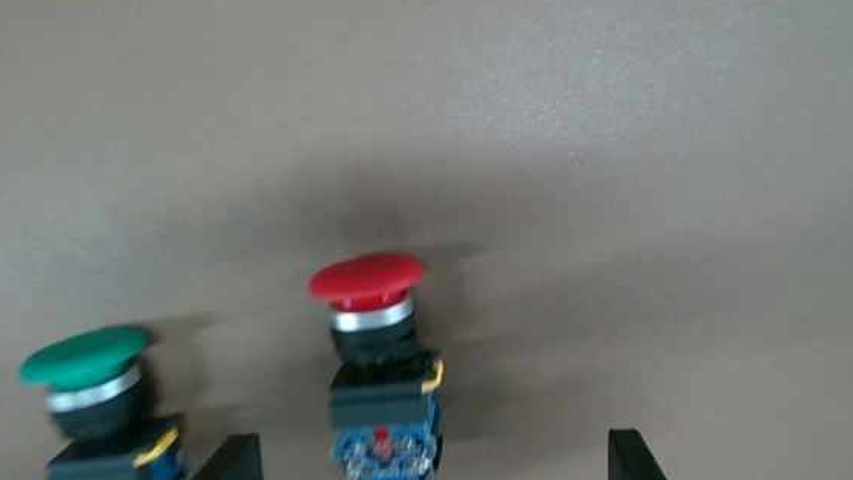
1. teleop check: sideways distance from claw to the red cap located at (367, 282)? Answer in inches. No need to be exact.
1 inch to the left to line up with the red cap located at (367, 282).
2. From the tips of the fingers, how far is it to the green-capped button located at (83, 361)? Answer in inches. No need to be exact.
About 5 inches from the green-capped button located at (83, 361).
3. Is the red cap located at (367, 282) still farther away than 2.8 inches along the line the tool tip is pointing? Answer yes or no.
no
